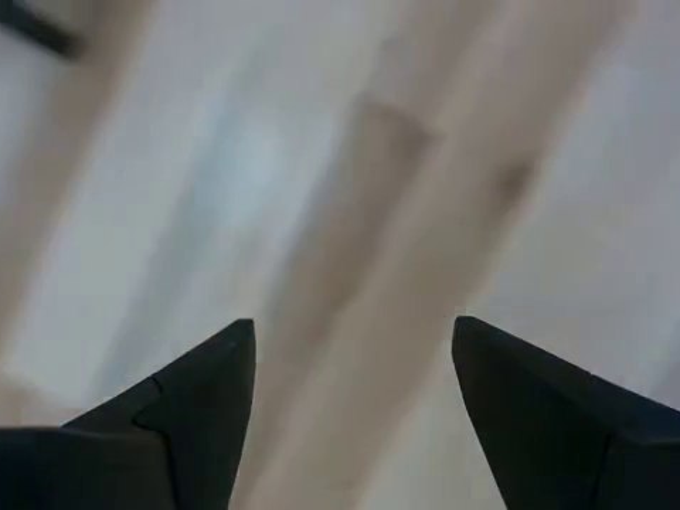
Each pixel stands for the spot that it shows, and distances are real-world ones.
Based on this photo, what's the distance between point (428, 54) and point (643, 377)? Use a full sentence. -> The vector from point (428, 54) to point (643, 377) has a length of 16.7 cm.
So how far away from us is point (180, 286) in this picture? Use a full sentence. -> From where the picture was taken, point (180, 286) is about 19.8 cm away.
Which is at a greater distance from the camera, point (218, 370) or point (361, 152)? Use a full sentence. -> Between point (218, 370) and point (361, 152), the object deeper in the scene is point (361, 152).
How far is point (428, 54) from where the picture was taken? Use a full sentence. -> Relative to the camera, point (428, 54) sits at a depth of 19.3 cm.
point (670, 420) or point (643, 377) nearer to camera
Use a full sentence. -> In the comparison between point (670, 420) and point (643, 377), the closer to the camera is point (670, 420).
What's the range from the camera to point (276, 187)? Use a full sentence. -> By my estimate, point (276, 187) is 19.6 cm from the camera.
